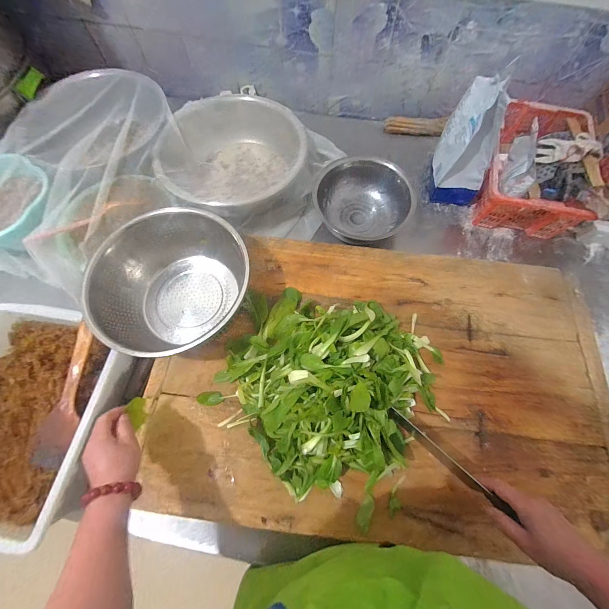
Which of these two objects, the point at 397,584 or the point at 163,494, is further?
the point at 163,494

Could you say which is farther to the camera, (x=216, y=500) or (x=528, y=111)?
(x=528, y=111)

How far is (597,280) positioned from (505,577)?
0.730 m

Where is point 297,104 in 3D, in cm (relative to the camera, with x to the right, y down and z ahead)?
(-2.5, -68.5, 92.8)

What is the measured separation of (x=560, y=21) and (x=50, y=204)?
130.9cm

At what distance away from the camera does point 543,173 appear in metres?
0.717

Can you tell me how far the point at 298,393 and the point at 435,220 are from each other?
2.109ft

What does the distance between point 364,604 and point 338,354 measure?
305 mm

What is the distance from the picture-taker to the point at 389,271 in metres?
0.634

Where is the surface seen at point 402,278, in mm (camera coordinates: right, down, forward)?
(225, -59, 624)

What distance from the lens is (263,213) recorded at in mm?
678

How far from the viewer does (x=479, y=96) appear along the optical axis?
650 millimetres

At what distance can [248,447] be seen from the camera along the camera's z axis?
503mm

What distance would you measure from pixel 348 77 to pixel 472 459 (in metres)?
1.043

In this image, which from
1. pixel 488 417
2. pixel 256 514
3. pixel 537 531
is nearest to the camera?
pixel 537 531

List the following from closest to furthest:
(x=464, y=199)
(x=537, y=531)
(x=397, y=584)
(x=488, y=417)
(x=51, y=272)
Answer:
(x=397, y=584) → (x=537, y=531) → (x=488, y=417) → (x=51, y=272) → (x=464, y=199)

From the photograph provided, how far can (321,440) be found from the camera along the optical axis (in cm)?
44.8

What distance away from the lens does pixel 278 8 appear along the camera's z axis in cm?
71.1

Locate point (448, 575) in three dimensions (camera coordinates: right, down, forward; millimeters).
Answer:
(119, 224, 225)

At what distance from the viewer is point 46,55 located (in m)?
0.839

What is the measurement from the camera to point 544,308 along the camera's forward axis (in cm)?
59.9

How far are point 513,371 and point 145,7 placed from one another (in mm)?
1312

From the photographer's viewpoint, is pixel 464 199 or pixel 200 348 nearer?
pixel 200 348
